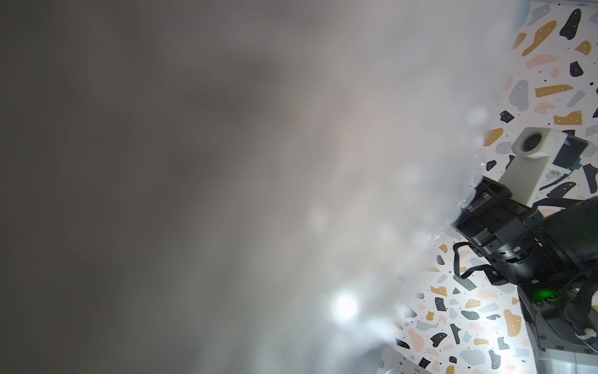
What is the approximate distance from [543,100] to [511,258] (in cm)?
45.3

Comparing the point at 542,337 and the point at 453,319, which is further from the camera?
the point at 453,319

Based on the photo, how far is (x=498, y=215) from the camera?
0.231 metres

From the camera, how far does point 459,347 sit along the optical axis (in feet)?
2.153

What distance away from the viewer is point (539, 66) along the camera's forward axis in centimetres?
46.3

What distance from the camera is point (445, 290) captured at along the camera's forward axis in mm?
649

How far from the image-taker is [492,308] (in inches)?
23.43

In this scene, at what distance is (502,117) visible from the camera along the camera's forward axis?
509 millimetres

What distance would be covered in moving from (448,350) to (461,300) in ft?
0.582

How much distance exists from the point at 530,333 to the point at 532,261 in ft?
0.357

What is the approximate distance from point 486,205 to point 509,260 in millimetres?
83

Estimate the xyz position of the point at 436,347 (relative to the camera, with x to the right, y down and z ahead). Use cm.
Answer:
(46.9, 48.6, 69.4)

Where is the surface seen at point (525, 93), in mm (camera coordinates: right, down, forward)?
(529, -213, 482)

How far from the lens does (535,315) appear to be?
256 mm

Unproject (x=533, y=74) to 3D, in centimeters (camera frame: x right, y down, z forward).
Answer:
(53.4, -24.8, 47.0)

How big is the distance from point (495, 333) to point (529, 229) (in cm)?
60.6

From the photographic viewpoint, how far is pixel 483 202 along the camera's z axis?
244mm

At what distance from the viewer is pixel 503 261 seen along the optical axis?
26.3 cm

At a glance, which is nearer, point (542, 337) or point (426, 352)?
point (542, 337)

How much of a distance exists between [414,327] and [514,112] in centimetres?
66.3
